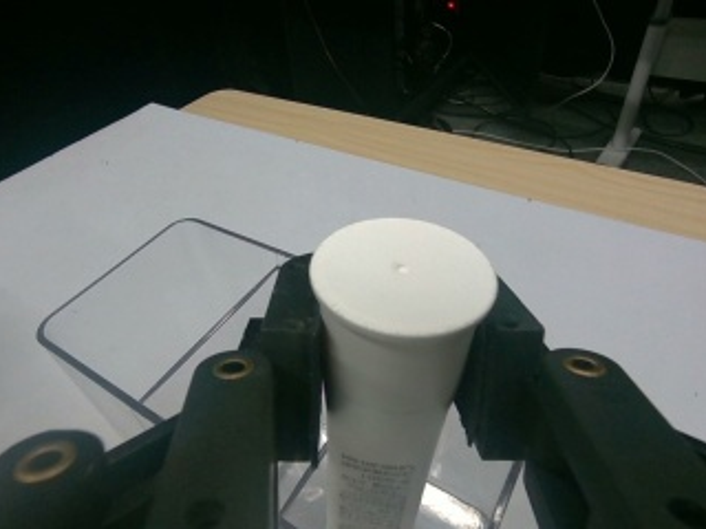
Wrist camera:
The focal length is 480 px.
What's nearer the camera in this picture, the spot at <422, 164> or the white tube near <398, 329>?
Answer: white tube near <398, 329>
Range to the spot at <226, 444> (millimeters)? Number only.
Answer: 55
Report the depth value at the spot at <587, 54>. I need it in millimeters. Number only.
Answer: 1632
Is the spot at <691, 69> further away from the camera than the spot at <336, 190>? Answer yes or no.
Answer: yes
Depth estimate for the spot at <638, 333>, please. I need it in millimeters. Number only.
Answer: 235
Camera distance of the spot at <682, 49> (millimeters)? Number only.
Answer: 1304
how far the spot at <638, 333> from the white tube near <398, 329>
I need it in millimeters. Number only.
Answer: 213
